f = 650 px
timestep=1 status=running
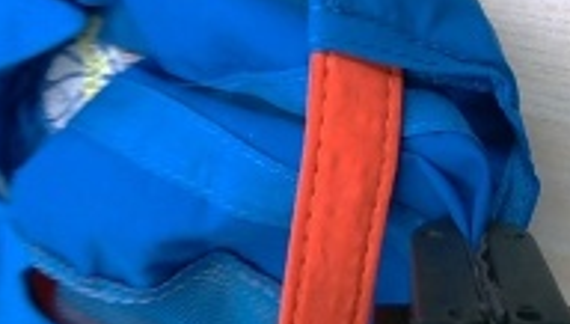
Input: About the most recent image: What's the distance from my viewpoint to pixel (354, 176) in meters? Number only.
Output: 0.119
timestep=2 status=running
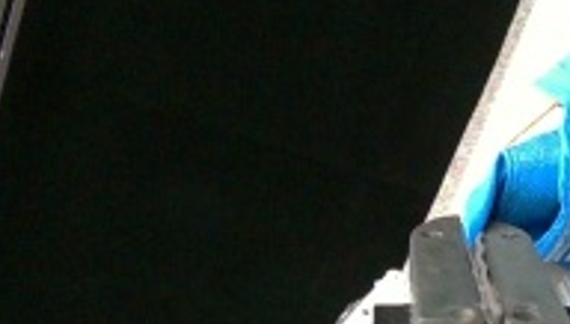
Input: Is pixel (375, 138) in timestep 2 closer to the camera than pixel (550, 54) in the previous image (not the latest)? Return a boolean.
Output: false
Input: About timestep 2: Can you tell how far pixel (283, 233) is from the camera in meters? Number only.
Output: 1.325
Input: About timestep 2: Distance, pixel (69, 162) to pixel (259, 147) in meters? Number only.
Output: 0.321
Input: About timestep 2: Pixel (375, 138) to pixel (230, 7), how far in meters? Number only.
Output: 0.369
